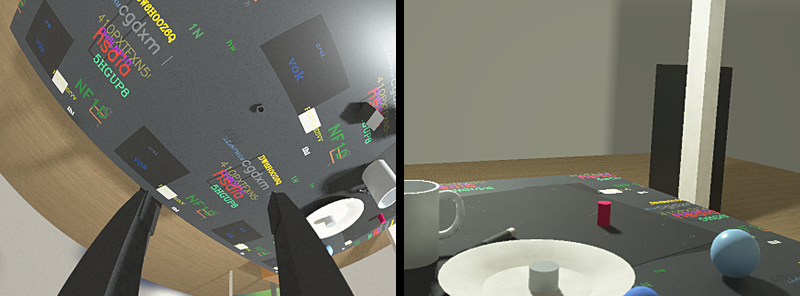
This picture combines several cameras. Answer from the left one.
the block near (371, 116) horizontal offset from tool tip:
0.253 m right
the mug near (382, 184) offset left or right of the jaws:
0.341 m right
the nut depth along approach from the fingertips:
0.187 m
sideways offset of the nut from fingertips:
0.064 m right
